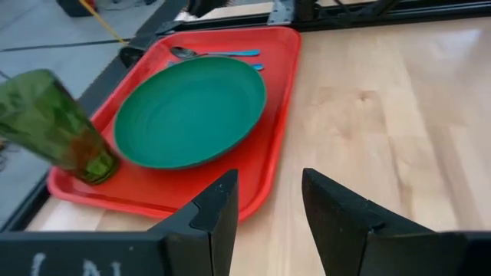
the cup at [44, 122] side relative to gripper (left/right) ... left
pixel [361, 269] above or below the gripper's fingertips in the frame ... below
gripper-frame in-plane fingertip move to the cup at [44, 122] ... 242 millimetres to the left, then 21 millimetres down
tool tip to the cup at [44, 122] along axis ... 173 millimetres
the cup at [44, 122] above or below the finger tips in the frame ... above
